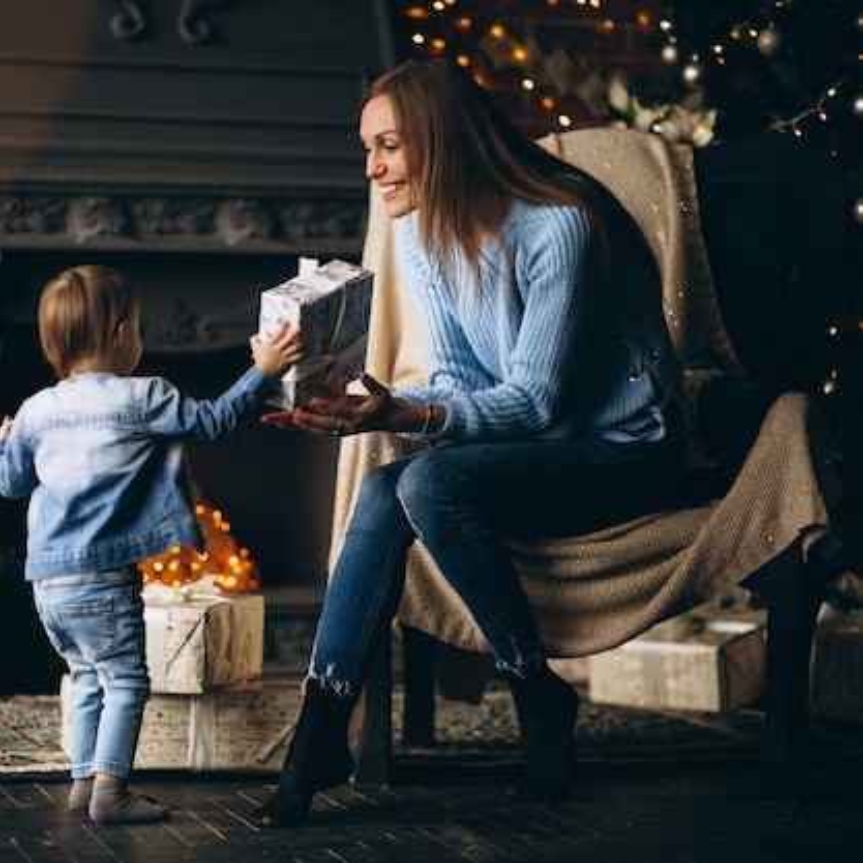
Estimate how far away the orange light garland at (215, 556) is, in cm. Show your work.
Edge pixels: (139, 568), (257, 568)
True span ≈ 28.1 cm
Apparent span = 257 - 139 = 118 px
Focal length ≈ 2020 px
Depth = focal length * true span / apparent span = 2020 * 28.1 / 118 = 481.0 cm
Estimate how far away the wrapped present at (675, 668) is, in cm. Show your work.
Edge pixels: (585, 663), (766, 658)
True span ≈ 37.3 cm
Apparent span = sqrt((766 - 585)^2 + (663 - 658)^2) = 181 px
Depth = focal length * true span / apparent span = 2020 * 37.3 / 181 = 416.3 cm
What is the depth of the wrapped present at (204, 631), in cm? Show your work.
Edge pixels: (145, 638), (264, 638)
True span ≈ 19.8 cm
Apparent span = 264 - 145 = 119 px
Depth = focal length * true span / apparent span = 2020 * 19.8 / 119 = 336.1 cm
